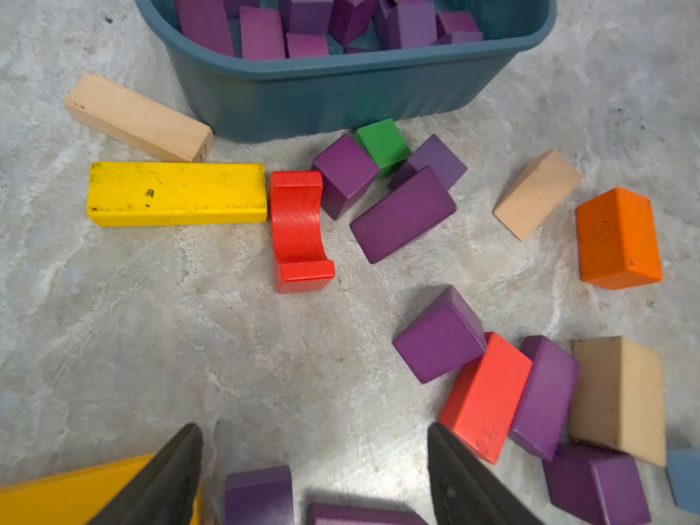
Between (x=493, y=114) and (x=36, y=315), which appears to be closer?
(x=36, y=315)

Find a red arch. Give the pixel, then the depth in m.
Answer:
(297, 226), 0.164 m

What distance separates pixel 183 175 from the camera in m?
0.151

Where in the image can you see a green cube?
(381, 142)

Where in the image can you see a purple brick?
(258, 495)

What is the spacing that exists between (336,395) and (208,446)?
6.8cm

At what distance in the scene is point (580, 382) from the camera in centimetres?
20.2

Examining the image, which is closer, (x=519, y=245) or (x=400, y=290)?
(x=400, y=290)

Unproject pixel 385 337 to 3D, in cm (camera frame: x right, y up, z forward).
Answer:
(2.0, -4.2, 17.8)

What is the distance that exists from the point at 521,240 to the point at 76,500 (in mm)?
280

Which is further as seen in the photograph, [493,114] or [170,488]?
[493,114]

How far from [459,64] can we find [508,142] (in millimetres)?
103

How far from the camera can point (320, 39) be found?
201mm

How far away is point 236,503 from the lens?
0.121 meters

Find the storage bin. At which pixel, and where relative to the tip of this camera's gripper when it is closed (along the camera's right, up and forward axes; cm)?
(334, 100), offset (0.2, 13.6, 7.2)

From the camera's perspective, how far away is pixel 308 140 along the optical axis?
0.198 metres

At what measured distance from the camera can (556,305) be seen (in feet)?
0.728

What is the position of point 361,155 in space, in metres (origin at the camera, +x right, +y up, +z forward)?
(0.005, 0.058, 0.173)

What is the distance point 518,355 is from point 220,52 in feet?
0.819

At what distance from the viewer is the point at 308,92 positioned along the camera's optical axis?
150mm

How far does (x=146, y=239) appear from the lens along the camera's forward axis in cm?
15.0

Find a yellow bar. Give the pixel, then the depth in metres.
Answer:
(174, 194), 0.147 metres
